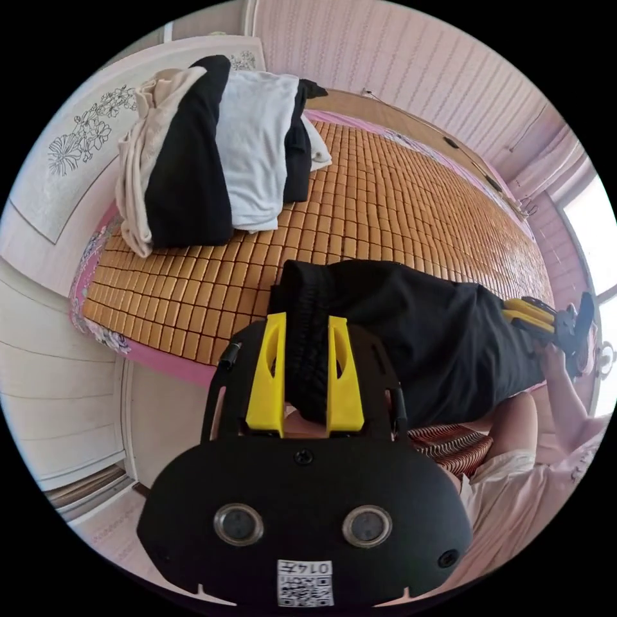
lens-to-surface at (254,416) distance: 6 cm
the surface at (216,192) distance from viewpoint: 18 cm
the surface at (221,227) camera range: 21 cm
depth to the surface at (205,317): 27 cm
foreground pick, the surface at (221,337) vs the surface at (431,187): the surface at (221,337)
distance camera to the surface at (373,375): 8 cm
